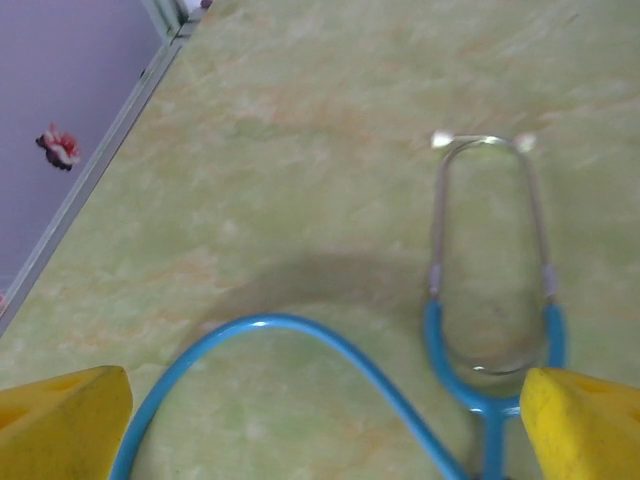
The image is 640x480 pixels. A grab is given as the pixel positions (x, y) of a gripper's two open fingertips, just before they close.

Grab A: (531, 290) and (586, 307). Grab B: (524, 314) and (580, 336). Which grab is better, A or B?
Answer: B

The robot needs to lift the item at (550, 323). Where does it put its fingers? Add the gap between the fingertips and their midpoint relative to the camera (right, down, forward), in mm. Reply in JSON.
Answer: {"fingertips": [[518, 320], [584, 332]], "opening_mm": 31, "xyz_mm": [121, 45, 204]}

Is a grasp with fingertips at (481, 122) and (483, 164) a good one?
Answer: Yes

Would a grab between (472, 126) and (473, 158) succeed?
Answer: Yes

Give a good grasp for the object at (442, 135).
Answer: [[475, 122], [480, 163]]

